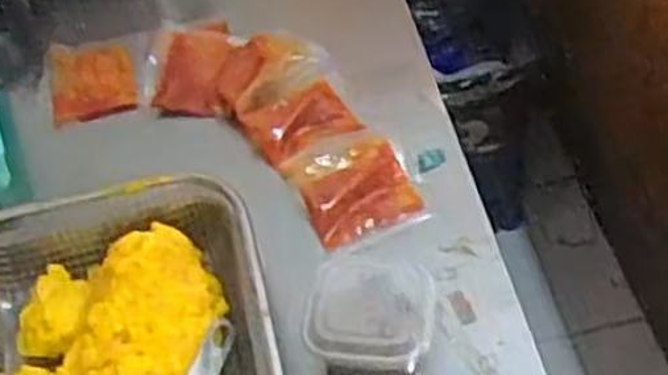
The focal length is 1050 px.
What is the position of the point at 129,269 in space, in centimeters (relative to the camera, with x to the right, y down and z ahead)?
(-12.7, 5.1, 64.7)

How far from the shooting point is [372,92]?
0.79 m

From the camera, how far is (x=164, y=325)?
613 millimetres

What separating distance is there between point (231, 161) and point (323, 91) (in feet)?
0.28

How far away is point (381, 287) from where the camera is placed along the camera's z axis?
0.63 meters

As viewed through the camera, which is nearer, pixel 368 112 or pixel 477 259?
pixel 477 259

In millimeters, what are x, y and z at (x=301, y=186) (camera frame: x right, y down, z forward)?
(-23, -1, 723)

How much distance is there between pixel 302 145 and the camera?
0.75m

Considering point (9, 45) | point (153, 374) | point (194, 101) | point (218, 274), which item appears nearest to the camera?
point (153, 374)

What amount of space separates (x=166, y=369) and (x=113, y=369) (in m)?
0.03

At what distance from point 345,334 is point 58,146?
1.044ft

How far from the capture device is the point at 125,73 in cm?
79.1

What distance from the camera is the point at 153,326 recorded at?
1.998ft

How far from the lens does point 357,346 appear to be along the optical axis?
0.61m

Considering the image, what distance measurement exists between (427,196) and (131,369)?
238 mm

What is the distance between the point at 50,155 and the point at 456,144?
0.31m

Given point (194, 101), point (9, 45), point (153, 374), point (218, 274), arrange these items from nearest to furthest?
point (153, 374), point (218, 274), point (194, 101), point (9, 45)

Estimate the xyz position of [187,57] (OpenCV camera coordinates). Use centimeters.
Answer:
(-11.2, -10.0, 80.0)

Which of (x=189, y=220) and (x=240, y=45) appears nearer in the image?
(x=189, y=220)

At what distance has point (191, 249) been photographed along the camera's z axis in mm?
676

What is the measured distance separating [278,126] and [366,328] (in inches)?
8.38

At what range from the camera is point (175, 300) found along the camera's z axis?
629 mm

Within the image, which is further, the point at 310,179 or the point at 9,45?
the point at 9,45
